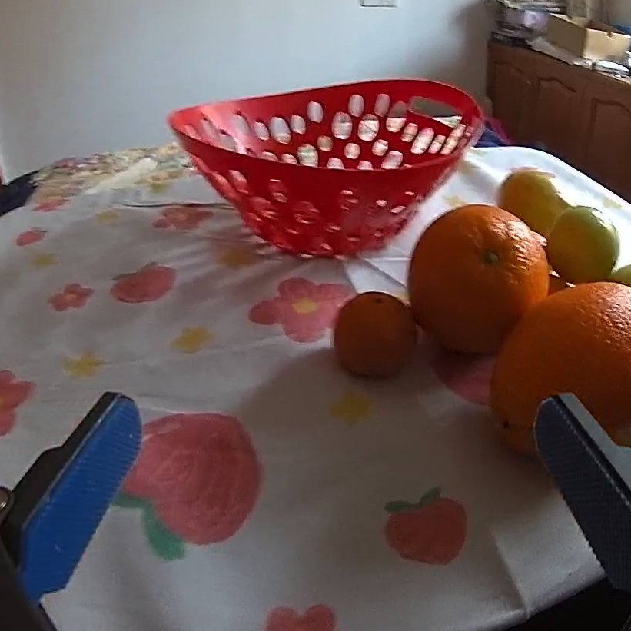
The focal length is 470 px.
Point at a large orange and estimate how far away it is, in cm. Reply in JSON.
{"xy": [479, 270], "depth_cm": 21.0}
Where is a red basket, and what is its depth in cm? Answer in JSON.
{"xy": [300, 187], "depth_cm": 27.0}
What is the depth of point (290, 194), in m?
0.277
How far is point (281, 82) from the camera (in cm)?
205.7
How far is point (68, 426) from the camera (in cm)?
20.9
